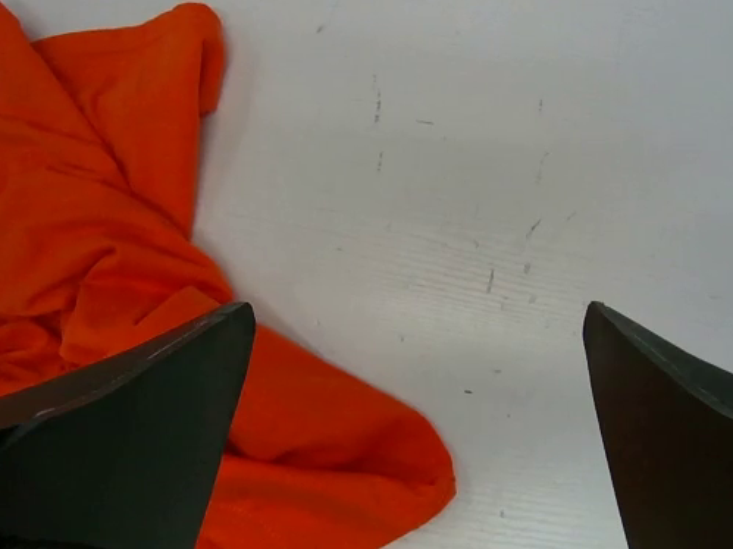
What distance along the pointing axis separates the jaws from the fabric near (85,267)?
Estimated 119 millimetres.
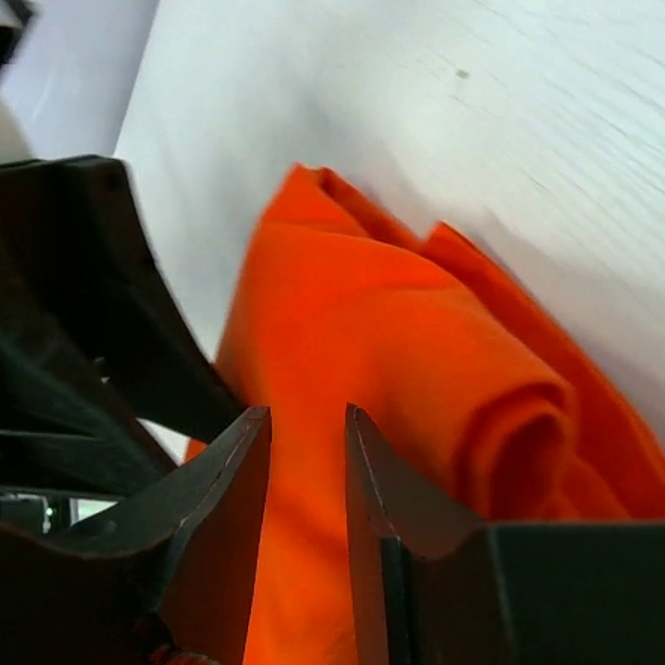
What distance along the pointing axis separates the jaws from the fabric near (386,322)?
Estimated 26 millimetres.
